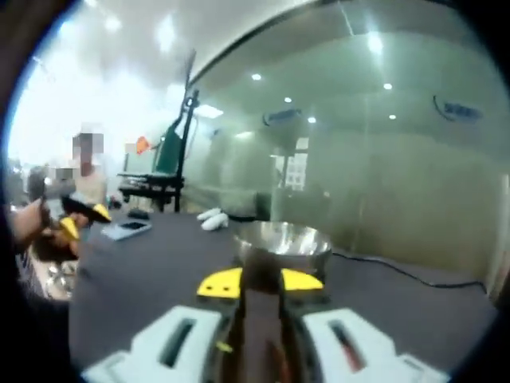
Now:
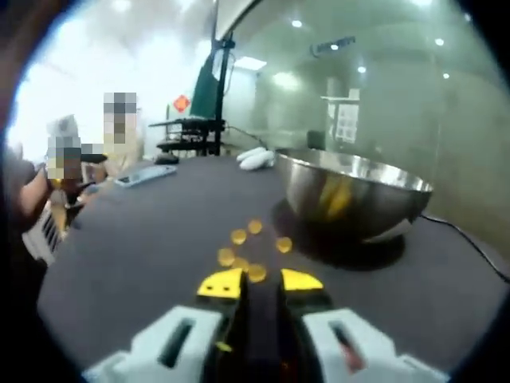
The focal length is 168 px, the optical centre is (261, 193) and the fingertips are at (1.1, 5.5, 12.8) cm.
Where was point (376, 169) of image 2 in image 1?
[300, 235]
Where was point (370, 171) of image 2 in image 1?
[295, 238]
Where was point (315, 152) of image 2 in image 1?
[258, 224]
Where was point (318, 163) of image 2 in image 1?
[260, 233]
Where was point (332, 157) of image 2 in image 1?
[270, 227]
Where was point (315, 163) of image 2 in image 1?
[257, 235]
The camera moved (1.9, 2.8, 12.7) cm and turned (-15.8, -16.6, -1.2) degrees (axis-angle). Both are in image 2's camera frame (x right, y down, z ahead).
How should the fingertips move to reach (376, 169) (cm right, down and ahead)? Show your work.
Match in image 1: (300, 235)
Lens distortion: too large to triangulate
Depth ≈ 21.7 cm
Right of the camera ≈ 17.9 cm
Down from the camera ≈ -3.7 cm
From the fingertips = (right, down, depth) − fingertips = (17.9, -3.7, 21.7) − (1.1, 5.5, 12.8) = (16.8, -9.2, 8.9) cm
Between the fingers? no
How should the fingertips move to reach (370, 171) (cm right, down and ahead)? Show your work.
Match in image 1: (295, 238)
Lens distortion: too large to triangulate
Depth ≈ 22.2 cm
Right of the camera ≈ 16.9 cm
Down from the camera ≈ -3.4 cm
From the fingertips = (right, down, depth) − fingertips = (16.9, -3.4, 22.2) − (1.1, 5.5, 12.8) = (15.8, -8.9, 9.4) cm
Between the fingers? no
